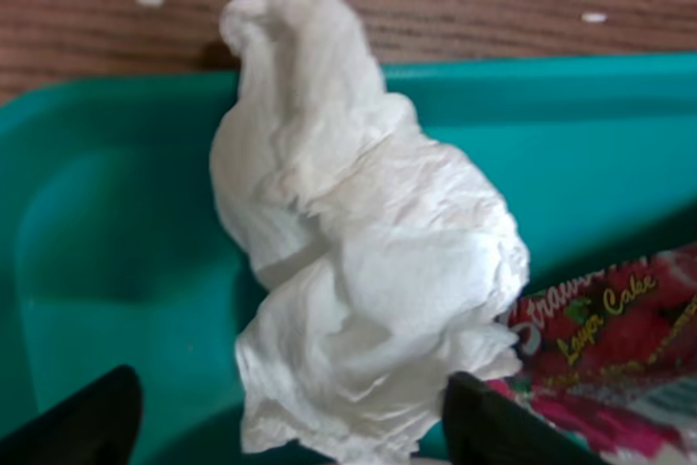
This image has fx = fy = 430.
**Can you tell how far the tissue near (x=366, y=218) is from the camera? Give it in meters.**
0.090

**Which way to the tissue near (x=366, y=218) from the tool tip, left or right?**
right

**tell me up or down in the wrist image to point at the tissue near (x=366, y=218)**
up

